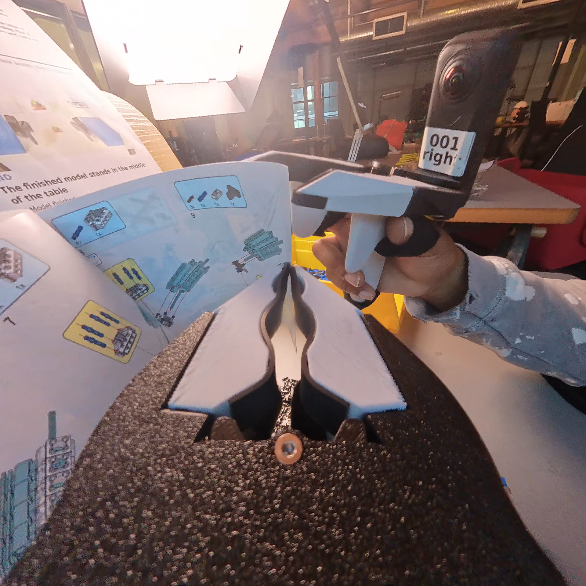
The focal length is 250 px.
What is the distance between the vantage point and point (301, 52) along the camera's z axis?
4296mm

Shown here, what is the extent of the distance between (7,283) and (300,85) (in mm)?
5745

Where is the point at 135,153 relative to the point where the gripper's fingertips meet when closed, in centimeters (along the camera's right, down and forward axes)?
(-15.2, -12.0, 8.4)

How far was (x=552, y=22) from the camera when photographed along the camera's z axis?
4.060 meters

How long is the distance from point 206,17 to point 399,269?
496 millimetres

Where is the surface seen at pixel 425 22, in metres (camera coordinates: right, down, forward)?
(2.541, -5.201, 4.721)

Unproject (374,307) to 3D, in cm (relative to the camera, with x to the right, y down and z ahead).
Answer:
(12.6, 2.3, 38.2)

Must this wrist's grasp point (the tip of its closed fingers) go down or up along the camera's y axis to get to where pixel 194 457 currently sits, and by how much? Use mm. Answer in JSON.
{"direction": "down", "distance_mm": 48}

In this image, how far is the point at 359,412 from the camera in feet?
0.208

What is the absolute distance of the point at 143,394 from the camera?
0.067 m

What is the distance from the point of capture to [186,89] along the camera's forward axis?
0.475 m

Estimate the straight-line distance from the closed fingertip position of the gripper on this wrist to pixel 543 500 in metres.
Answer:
0.326

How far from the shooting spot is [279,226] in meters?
0.150

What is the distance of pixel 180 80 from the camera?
46.9 centimetres

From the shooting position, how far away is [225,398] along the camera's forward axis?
0.066 metres

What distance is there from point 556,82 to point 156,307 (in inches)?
272.10

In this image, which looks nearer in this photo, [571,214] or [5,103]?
[5,103]

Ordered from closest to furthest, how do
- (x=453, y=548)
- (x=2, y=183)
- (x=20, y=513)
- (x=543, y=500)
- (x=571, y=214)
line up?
(x=453, y=548), (x=20, y=513), (x=2, y=183), (x=543, y=500), (x=571, y=214)

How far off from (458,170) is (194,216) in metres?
0.197

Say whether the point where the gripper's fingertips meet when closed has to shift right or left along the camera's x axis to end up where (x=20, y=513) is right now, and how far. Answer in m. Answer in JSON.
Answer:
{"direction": "left", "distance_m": 0.119}

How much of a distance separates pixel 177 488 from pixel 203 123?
60.2cm

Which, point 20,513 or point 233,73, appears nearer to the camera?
point 20,513

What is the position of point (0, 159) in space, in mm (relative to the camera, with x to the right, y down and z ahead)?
(-179, -82, 151)

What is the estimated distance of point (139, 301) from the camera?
0.189 meters

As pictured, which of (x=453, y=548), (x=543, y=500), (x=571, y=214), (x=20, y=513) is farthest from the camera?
(x=571, y=214)

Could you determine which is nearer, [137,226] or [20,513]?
[20,513]

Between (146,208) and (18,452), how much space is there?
138 mm
